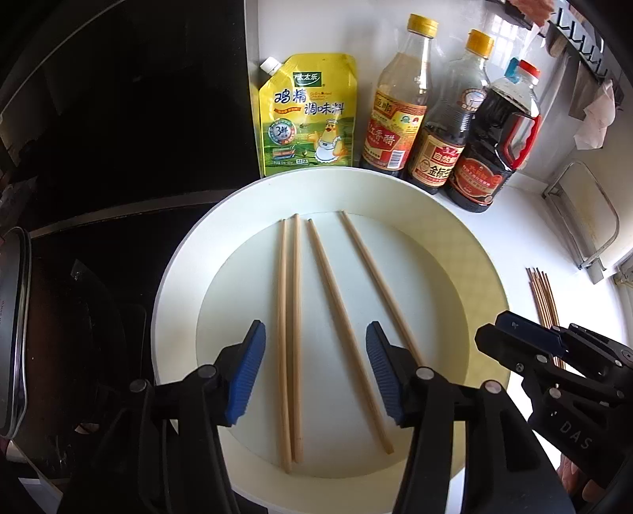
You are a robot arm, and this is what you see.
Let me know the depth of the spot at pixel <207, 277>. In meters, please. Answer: It's roughly 0.210 meters from the lens.
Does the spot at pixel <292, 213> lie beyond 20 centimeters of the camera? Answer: yes
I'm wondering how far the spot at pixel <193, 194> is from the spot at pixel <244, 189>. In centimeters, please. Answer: Around 14.0 centimeters, point to point.
